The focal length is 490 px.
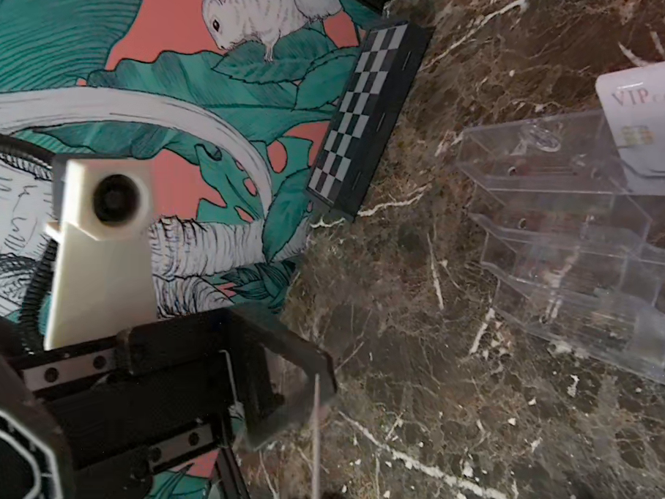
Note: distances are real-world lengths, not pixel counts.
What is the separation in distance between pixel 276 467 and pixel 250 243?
0.318m

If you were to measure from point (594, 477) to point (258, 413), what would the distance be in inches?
7.73

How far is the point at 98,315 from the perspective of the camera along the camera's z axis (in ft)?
0.721

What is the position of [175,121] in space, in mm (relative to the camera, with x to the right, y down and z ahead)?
(-236, -178, 716)

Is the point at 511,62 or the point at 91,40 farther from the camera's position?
the point at 91,40

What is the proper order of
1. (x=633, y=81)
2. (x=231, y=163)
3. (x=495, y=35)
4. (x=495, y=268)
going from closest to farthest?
1. (x=633, y=81)
2. (x=495, y=268)
3. (x=495, y=35)
4. (x=231, y=163)

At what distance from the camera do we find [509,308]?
1.239ft

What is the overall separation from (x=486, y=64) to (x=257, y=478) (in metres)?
0.555

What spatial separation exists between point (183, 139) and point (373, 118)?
11.71 inches

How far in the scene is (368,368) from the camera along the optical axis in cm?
51.8

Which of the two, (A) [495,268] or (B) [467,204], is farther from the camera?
(B) [467,204]

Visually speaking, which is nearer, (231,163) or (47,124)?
(47,124)

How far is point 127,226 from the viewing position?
0.216 meters

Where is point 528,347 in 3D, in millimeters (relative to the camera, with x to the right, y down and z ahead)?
(135, 63, 353)

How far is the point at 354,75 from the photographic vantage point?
0.694 metres

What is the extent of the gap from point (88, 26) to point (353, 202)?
430 mm

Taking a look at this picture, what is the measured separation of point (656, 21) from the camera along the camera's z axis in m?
0.342

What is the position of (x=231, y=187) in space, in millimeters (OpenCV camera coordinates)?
(-161, -91, 764)

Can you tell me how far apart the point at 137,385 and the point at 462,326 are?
0.911 feet

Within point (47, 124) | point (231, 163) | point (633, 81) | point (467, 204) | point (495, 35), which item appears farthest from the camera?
point (231, 163)

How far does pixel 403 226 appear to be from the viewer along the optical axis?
1.769 feet

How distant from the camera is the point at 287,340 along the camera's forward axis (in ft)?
0.696

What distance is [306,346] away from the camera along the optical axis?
20.4cm
